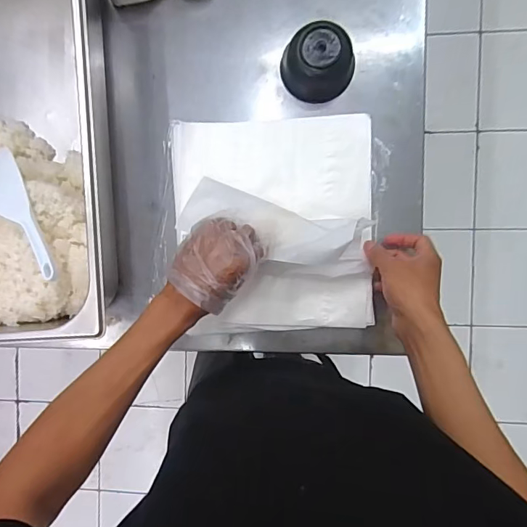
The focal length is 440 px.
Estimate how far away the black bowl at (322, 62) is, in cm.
55.5
